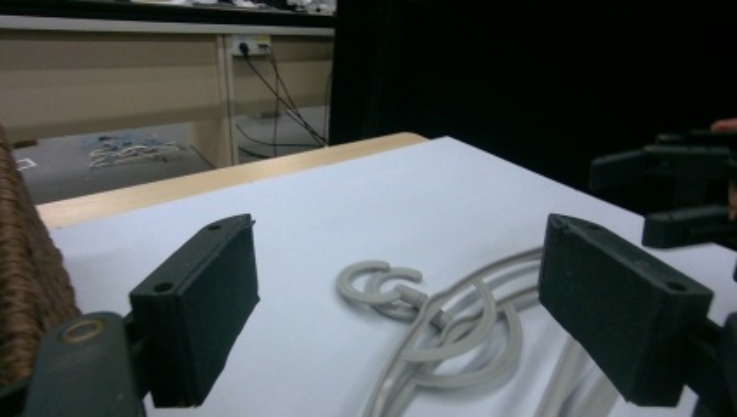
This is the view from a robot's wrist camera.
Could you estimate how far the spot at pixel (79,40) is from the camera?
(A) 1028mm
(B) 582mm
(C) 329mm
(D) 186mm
A
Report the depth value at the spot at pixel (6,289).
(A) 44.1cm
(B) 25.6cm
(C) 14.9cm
C
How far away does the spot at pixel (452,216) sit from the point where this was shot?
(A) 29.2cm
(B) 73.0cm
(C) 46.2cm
C
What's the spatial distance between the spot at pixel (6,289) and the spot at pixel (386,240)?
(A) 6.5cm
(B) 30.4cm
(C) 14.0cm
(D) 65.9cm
B
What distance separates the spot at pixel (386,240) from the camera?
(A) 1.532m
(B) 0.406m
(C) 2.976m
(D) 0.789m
B
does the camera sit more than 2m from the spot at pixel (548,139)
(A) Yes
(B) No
B
